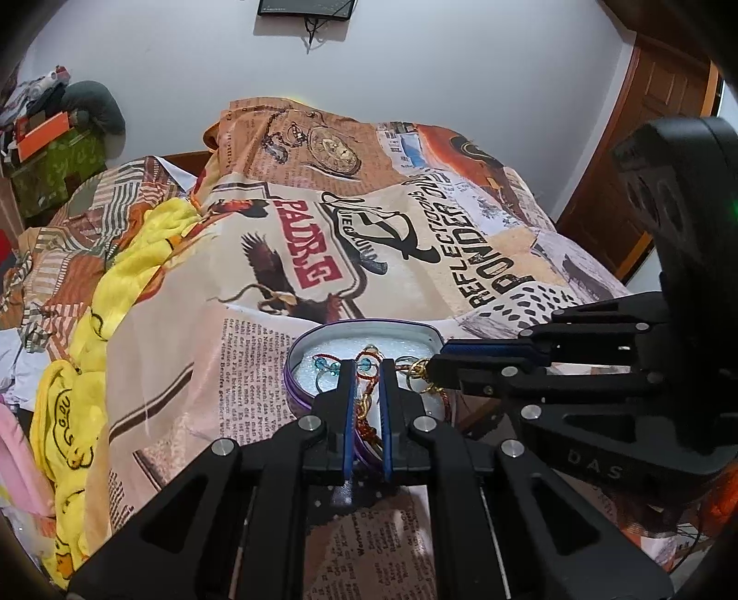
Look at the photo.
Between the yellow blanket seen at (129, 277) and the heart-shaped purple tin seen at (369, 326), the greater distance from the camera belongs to the yellow blanket.
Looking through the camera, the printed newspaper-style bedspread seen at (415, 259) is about 0.27 m away.
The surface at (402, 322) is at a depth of 0.19 m.
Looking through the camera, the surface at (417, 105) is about 1.21 m away.
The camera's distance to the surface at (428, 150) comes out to 0.69 m.
